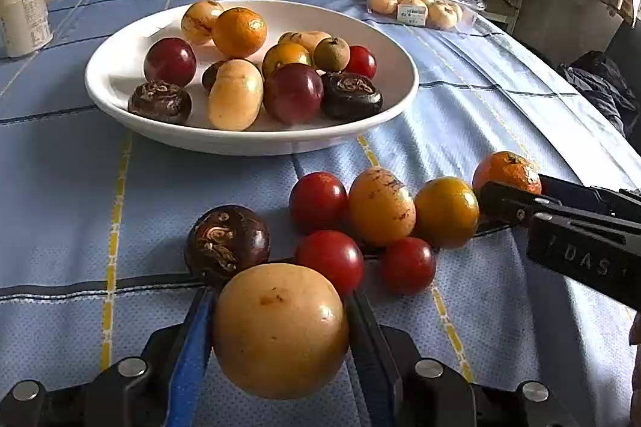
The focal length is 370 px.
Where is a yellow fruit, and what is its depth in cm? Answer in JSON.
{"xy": [279, 330], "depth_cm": 9.7}
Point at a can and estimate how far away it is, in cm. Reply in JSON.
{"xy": [23, 16], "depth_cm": 30.0}
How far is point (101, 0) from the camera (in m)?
0.462
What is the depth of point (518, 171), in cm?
18.3
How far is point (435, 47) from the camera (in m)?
0.390
